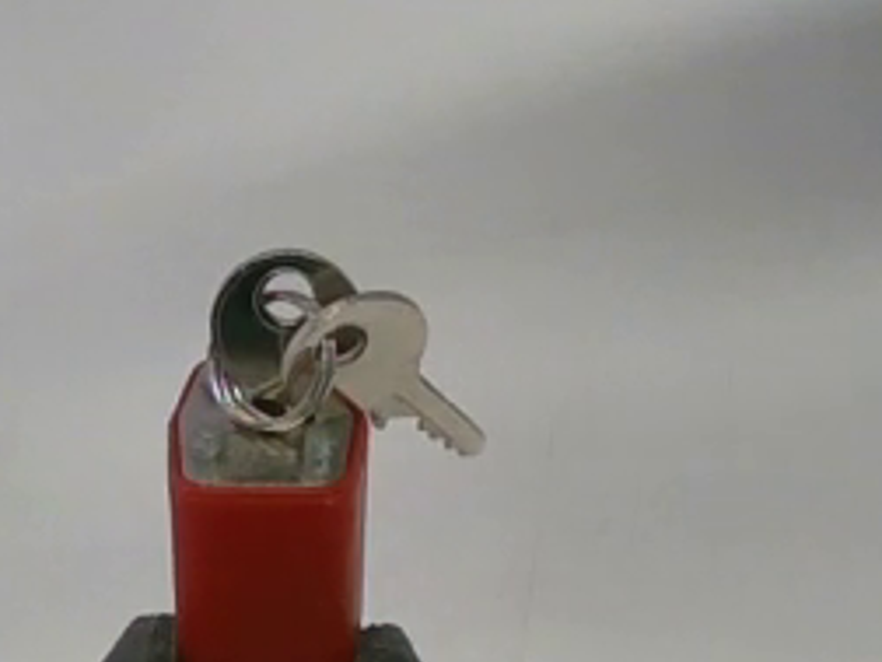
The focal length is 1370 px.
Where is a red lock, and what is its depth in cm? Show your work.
Location: (271, 509)
Edge pixels: (176, 565), (362, 565)
Apparent size = 362 − 176 = 186 px
Real size ≈ 1.7 cm
Depth = focal length × real size / apparent size = 1370 × 1.7 / 186 = 12.5 cm
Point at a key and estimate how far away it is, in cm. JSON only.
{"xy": [379, 334], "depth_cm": 12.6}
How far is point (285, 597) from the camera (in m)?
0.12
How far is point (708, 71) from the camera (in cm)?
40.1
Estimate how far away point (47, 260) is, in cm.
55.0
